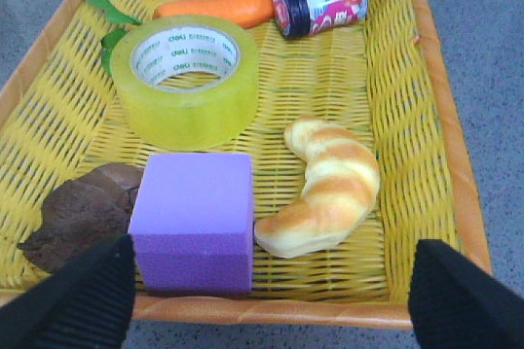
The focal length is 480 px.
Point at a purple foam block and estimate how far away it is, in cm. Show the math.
Location: (191, 226)
Opposite edges: (131, 223), (251, 223)
Apparent size = 251 - 131 = 120 px
Physical size: about 6.1 cm
Depth = focal length * physical size / apparent size = 480 * 6.1 / 120 = 24.4 cm
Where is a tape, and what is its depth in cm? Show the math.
Location: (175, 118)
Opposite edges: (114, 83), (257, 83)
Apparent size = 257 - 114 = 143 px
Physical size: about 10.3 cm
Depth = focal length * physical size / apparent size = 480 * 10.3 / 143 = 34.6 cm
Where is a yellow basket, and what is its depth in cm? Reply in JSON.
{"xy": [372, 76], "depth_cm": 41.3}
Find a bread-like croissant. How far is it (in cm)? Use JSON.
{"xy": [342, 173], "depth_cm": 29.8}
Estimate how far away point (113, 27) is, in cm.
40.8
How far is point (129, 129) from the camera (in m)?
0.380
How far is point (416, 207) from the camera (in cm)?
29.2
